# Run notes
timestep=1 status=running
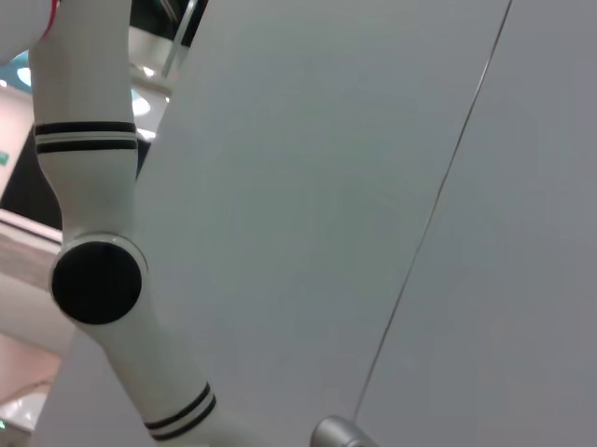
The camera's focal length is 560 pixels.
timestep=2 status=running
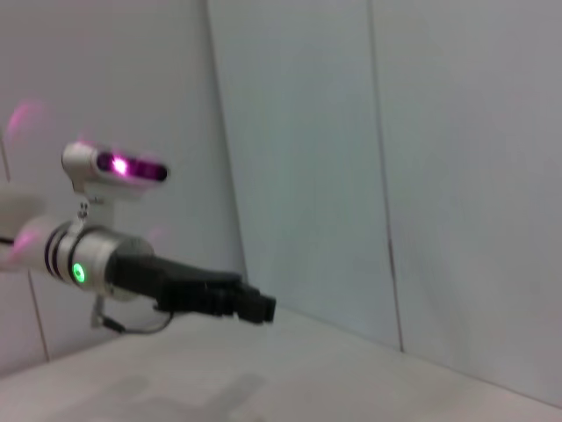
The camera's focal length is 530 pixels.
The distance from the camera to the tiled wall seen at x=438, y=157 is 57.2 cm.
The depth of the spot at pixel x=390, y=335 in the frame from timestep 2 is 71.2 cm.
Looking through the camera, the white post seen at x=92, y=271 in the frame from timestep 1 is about 37.8 cm away.
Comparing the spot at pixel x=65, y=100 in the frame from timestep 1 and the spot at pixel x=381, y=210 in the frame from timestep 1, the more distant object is the spot at pixel x=381, y=210 in the frame from timestep 1.
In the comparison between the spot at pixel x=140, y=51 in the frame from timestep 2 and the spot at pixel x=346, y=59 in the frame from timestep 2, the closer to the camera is the spot at pixel x=346, y=59 in the frame from timestep 2.
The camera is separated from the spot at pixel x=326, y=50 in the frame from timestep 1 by 77.0 cm.
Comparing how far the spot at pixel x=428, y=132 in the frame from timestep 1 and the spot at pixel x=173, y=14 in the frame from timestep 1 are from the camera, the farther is the spot at pixel x=173, y=14 in the frame from timestep 1.
